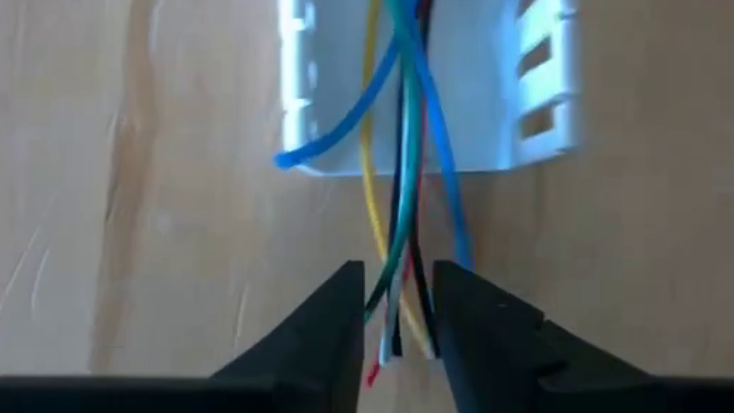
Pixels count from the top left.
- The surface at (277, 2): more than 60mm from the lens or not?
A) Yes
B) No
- A
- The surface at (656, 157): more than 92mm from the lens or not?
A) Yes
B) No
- A
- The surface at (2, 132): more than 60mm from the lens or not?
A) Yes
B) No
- A
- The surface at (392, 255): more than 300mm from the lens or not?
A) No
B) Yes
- A
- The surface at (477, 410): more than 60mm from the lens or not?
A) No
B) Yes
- B
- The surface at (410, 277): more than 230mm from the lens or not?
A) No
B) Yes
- A
